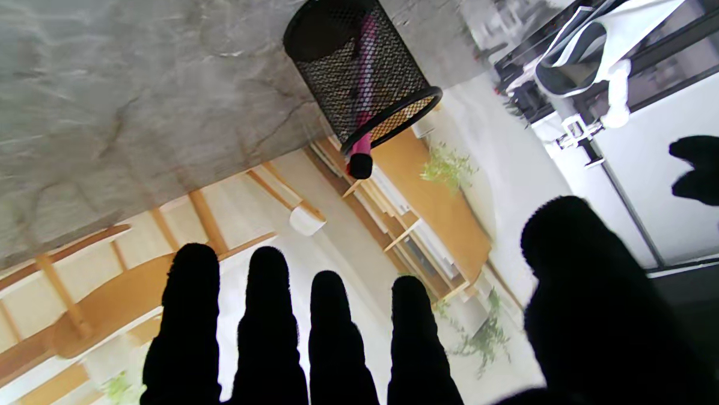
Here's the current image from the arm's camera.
### what depth is pixel (135, 299) at
Approx. 14 in.

### is the pink marker located at (362, 122) closer than 3.7 in to the camera
Reply YES or NO.
NO.

### Depth to pixel (558, 38), please.
Approx. 55 in.

